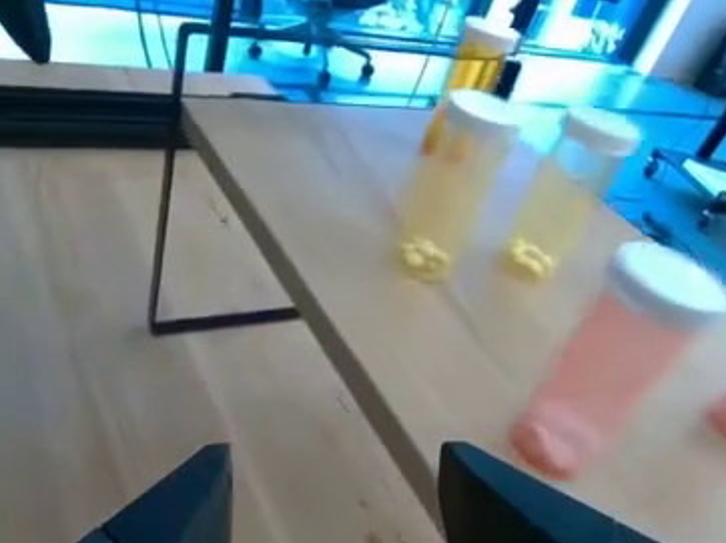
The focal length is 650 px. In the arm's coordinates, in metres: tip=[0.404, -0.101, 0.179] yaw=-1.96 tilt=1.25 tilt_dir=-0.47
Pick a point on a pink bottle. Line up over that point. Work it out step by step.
Pink bottle: pixel (662, 299)
Going straight down, the gripper lands: below the picture
Offset right in the picture ≈ 0.068 m
Offset up in the picture ≈ 0.043 m
Picture right, in the arm's axes = (cos(yaw), sin(yaw)) = (cos(-1.96), sin(-1.96)) = (-0.379, -0.925)
Picture up, in the arm's axes = (-sin(yaw), cos(yaw)) = (0.925, -0.379)
Move = offset right × picture right + offset up × picture up = 0.068 × (-0.379, -0.925) + 0.043 × (0.925, -0.379) = (0.014, -0.079) m
New position = tip + move = (0.404, -0.101) + (0.014, -0.079) = (0.418, -0.180) m
Length of the move = √(0.014² + (-0.079)²) = 0.080 m
Lined up before the move (within 0.02 m)? 0.080 ≥ 0.02, so no
